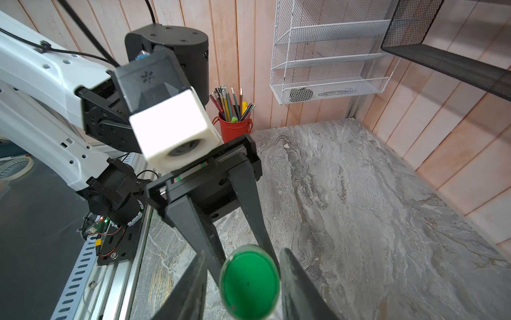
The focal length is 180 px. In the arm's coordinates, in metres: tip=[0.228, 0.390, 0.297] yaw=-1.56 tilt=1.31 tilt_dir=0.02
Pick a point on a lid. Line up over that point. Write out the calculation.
Lid: pixel (250, 282)
Where the gripper would land: (246, 259)
Error right in the image ≈ 0.002 m
Error up in the image ≈ -0.009 m
Image right, in the arm's axes = (cos(yaw), sin(yaw)) = (cos(-1.56), sin(-1.56)) = (0.011, -1.000)
Image up, in the arm's axes = (-sin(yaw), cos(yaw)) = (1.000, 0.011)
Move = error right × image right + error up × image up = 0.002 × (0.011, -1.000) + (-0.009) × (1.000, 0.011) = (-0.009, -0.002) m
Goal = tip + move = (0.228, 0.390) + (-0.009, -0.002) = (0.219, 0.388) m
Length of the move = √((-0.009)² + (-0.002)²) = 0.009 m
Already lined up (within 0.02 m)? 0.009 < 0.02, so yes
